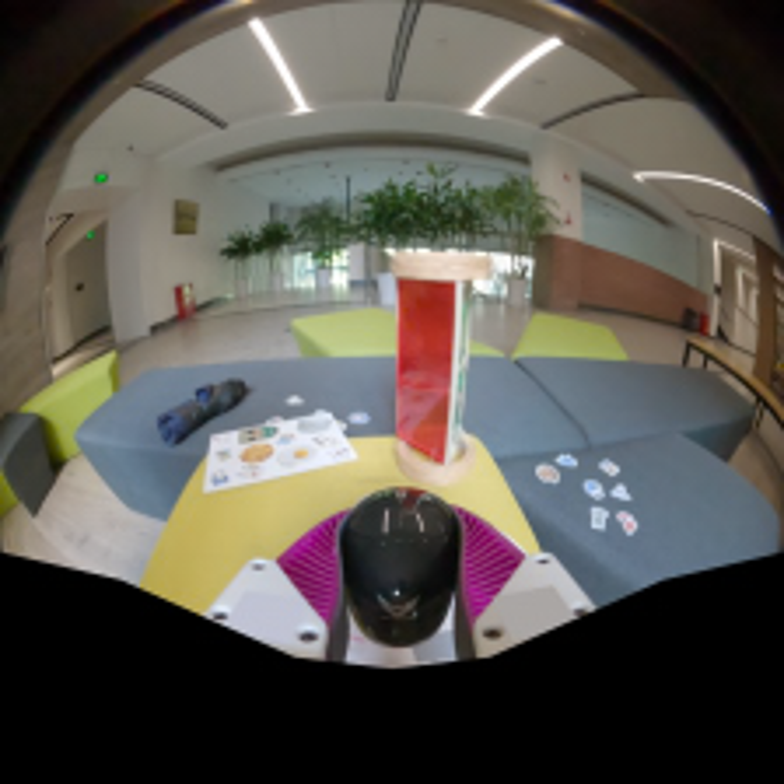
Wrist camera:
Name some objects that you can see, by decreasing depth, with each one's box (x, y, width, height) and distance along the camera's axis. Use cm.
- green potted plant: [256, 220, 38, 70], 536.4 cm
- green potted plant: [294, 200, 56, 87], 536.1 cm
- green potted plant: [220, 228, 36, 70], 530.9 cm
- red fire extinguisher box: [175, 284, 21, 34], 408.8 cm
- framed wall picture: [172, 200, 28, 34], 379.4 cm
- green potted plant: [483, 175, 77, 129], 349.8 cm
- green ottoman: [290, 308, 214, 49], 117.0 cm
- green ottoman: [511, 312, 115, 48], 116.1 cm
- dark blue folded umbrella: [158, 378, 90, 66], 48.5 cm
- white sticker sheet: [203, 413, 154, 81], 41.9 cm
- small paper sticker: [536, 466, 24, 17], 41.5 cm
- small paper sticker: [584, 480, 22, 20], 37.1 cm
- small paper sticker: [592, 508, 17, 24], 32.2 cm
- red wooden display stand: [392, 252, 98, 234], 27.2 cm

